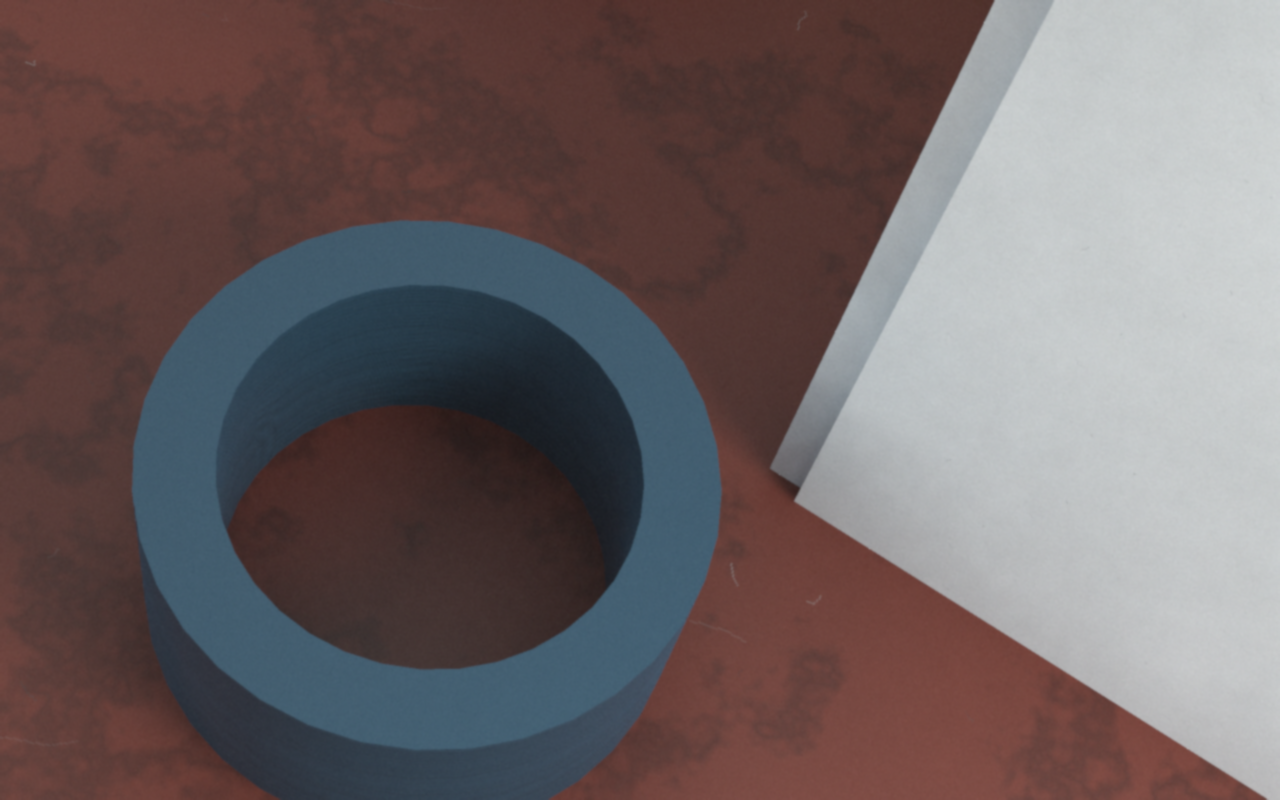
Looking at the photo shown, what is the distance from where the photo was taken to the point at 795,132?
0.48 metres

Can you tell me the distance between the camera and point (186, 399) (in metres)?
0.38

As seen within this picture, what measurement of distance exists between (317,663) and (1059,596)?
14.6cm

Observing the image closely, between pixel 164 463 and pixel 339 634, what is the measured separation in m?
0.06

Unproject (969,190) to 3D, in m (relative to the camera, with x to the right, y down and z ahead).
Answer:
(0.052, -0.033, 0.336)

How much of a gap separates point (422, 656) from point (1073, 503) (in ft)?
0.42

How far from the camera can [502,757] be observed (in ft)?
1.19

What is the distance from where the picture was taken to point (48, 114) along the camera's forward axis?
45.5cm

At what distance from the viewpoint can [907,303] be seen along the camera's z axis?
14.47 inches

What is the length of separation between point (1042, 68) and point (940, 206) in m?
0.04

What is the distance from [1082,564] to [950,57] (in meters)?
0.15

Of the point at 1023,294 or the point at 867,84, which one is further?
the point at 867,84

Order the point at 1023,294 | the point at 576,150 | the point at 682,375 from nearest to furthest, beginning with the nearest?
the point at 1023,294, the point at 682,375, the point at 576,150

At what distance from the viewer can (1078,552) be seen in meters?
0.40

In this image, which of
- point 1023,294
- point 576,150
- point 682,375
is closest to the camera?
point 1023,294

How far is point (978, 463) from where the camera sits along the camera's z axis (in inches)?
15.44

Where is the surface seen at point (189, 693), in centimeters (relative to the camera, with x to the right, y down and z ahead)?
(-8.1, 5.3, 38.2)

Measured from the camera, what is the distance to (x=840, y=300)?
1.525ft

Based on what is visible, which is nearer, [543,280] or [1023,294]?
[1023,294]

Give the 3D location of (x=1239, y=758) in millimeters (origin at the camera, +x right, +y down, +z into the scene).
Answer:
(119, 71, 419)

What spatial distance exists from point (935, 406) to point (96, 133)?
0.632 feet

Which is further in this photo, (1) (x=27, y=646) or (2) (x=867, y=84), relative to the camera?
(2) (x=867, y=84)

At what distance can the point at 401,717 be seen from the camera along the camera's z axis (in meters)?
0.35
